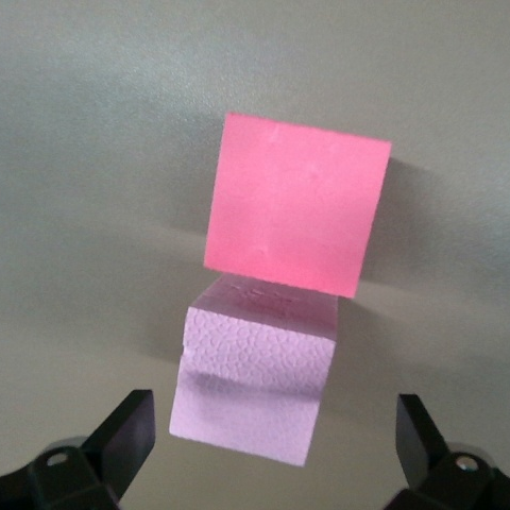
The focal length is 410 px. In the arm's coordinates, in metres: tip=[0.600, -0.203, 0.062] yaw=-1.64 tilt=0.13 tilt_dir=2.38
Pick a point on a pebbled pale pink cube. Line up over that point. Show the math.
Pebbled pale pink cube: pixel (254, 384)
Going straight down, the gripper lands at: (277, 410)
Gap right in the picture ≈ -0.009 m
Gap up in the picture ≈ 0.012 m
Picture right, in the arm's axes = (cos(yaw), sin(yaw)) = (cos(-1.64), sin(-1.64)) = (-0.069, -0.998)
Picture up, in the arm's axes = (-sin(yaw), cos(yaw)) = (0.998, -0.069)
Move = gap right · picture right + gap up · picture up = -0.009 · (-0.069, -0.998) + 0.012 · (0.998, -0.069) = (0.013, 0.008) m
Target = tip + move = (0.600, -0.203) + (0.013, 0.008) = (0.613, -0.195) m
Distance to move = √(0.013² + 0.008²) = 0.015 m
Lined up before moving (within 0.02 m)? 0.015 < 0.02, so yes
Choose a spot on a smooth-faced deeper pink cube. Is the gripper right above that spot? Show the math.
Smooth-faced deeper pink cube: pixel (295, 203)
Going straight down, the gripper lands at: (277, 410)
Gap right in the picture ≈ 0.009 m
Gap up in the picture ≈ 0.084 m
Picture right, in the arm's axes = (cos(yaw), sin(yaw)) = (cos(-1.64), sin(-1.64)) = (-0.069, -0.998)
Picture up, in the arm's axes = (-sin(yaw), cos(yaw)) = (0.998, -0.069)
Move = gap right · picture right + gap up · picture up = 0.009 · (-0.069, -0.998) + 0.084 · (0.998, -0.069) = (0.083, -0.015) m
Target = tip + move = (0.600, -0.203) + (0.083, -0.015) = (0.683, -0.218) m
Distance to move = √(0.083² + (-0.015)²) = 0.084 m
Lined up (within 0.02 m)? 0.084 ≥ 0.02, so no
